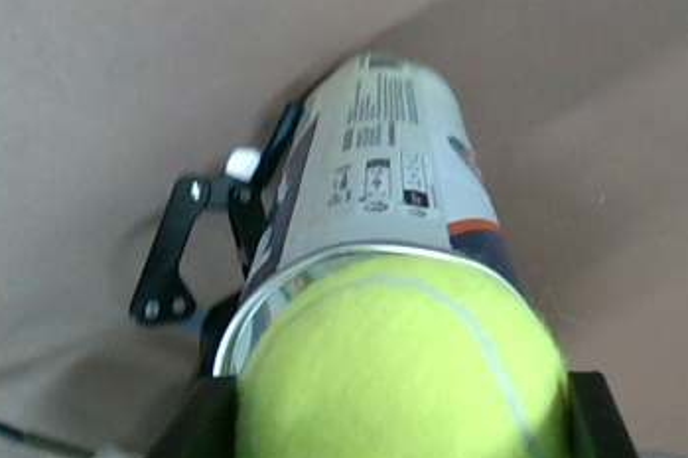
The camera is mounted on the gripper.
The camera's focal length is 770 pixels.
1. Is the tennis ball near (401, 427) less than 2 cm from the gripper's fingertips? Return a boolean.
False
